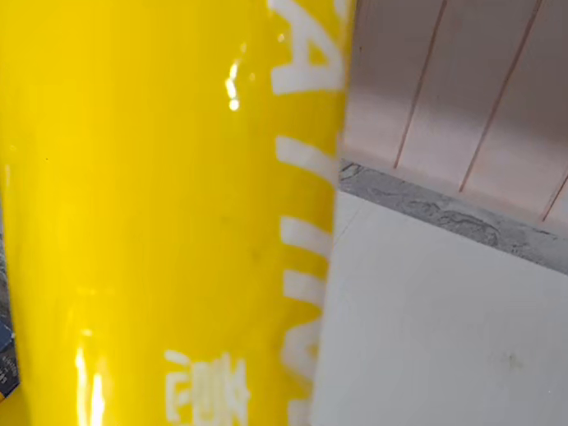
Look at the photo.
[request] How far back from the lens is the surface at (566,423)?
[reply] Roughly 36.6 cm.
[request] I'm trying to tell which is farther from the camera, the surface at (496,177) or the surface at (121,178).
[reply] The surface at (496,177) is further away.
[request] Let me know the depth of the surface at (438,81).
[reply] Approximately 59.4 cm.
[request] how far away is the surface at (423,34) from the camera in this shot
[reply] I'd say 57.8 cm.
[request] Estimate how far from the lens the surface at (165,331) is.
[reply] About 5.4 cm.
